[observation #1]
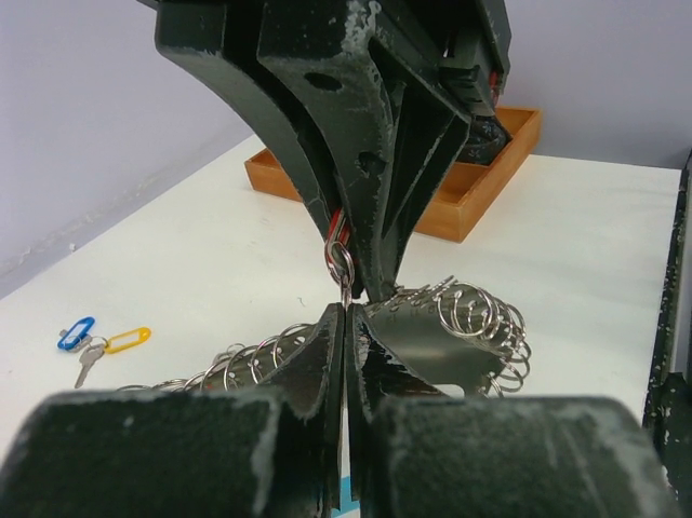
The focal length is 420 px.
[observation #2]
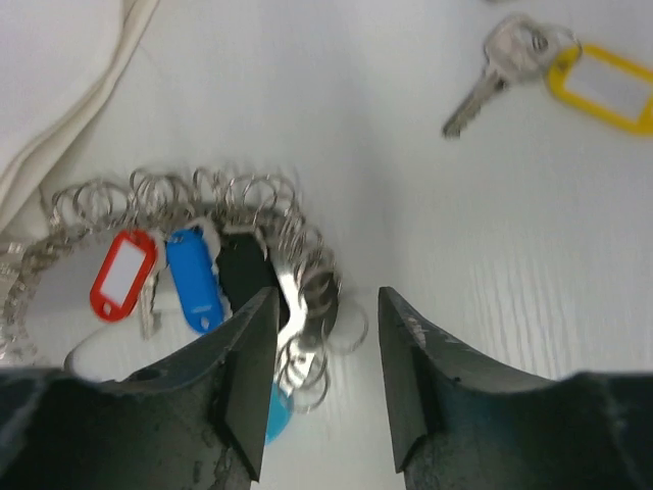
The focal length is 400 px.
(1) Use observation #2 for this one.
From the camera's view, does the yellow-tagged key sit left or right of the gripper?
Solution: right
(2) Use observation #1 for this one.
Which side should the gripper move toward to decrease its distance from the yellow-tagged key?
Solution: left
